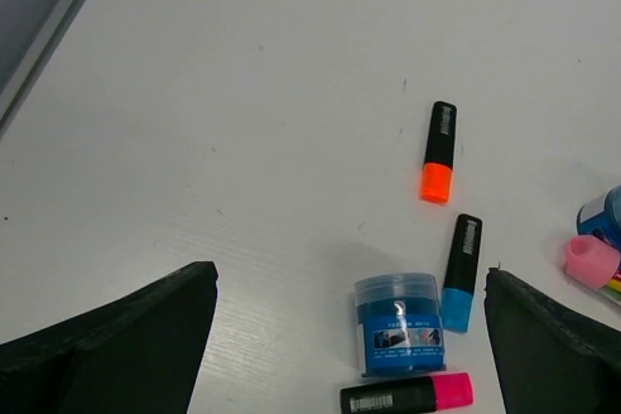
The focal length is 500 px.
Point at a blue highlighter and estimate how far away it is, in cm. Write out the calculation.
Position in the image: (462, 272)
Endpoints: (451, 330), (470, 217)
Size in pixels = √((470 − 451)² + (330 − 217)²) = 115 px
True size ≈ 10.3 cm
Depth = focal length × true size ÷ size in pixels = 500 × 10.3 ÷ 115 = 44.8 cm
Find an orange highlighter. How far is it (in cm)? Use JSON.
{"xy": [439, 153], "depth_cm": 45.7}
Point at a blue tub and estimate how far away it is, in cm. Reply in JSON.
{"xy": [399, 323], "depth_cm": 34.8}
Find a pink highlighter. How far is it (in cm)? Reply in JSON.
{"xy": [408, 396], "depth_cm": 37.7}
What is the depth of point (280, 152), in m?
0.432
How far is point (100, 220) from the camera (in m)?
0.375
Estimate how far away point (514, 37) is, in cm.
54.9
